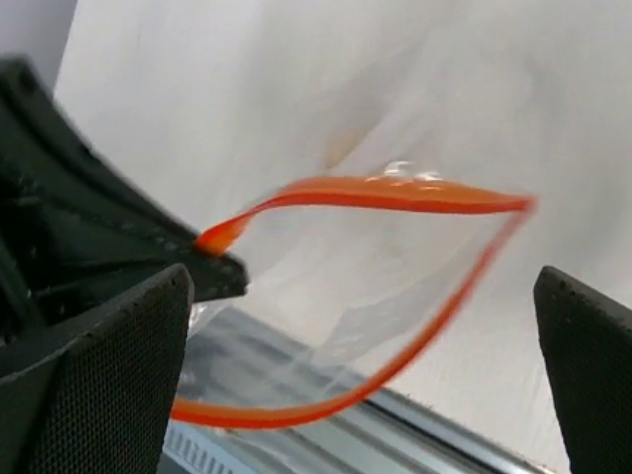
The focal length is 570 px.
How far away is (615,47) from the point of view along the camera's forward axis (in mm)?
354

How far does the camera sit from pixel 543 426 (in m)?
0.351

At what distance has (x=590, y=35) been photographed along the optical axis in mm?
363

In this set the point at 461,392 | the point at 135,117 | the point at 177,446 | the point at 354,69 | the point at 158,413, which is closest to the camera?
the point at 158,413

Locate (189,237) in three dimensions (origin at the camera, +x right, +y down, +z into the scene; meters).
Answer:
(-0.053, 0.000, 0.248)

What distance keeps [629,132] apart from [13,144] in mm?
332

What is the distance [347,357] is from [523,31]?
269 millimetres

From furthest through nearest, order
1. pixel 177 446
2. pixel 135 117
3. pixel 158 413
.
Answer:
pixel 135 117 > pixel 177 446 > pixel 158 413

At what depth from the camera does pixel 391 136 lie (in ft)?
1.438

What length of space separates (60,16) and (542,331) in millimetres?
750

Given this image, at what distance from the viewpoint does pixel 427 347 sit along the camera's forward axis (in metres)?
0.402

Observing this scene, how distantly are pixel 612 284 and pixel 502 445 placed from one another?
0.127m

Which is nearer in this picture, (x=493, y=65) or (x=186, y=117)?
(x=493, y=65)

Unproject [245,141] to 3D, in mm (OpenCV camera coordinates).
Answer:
(-63, -86, 522)

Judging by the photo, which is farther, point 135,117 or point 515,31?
point 135,117

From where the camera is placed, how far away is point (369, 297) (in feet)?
1.423

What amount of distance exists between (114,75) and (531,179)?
0.472 meters

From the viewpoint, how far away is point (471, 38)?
41.0 cm

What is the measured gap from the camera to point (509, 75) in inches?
15.39

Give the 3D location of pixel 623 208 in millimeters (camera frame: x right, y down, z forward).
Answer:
(191, -18, 339)

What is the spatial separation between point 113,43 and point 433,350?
1.618 ft

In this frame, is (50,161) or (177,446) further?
(177,446)

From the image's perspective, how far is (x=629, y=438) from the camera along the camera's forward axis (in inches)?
3.66
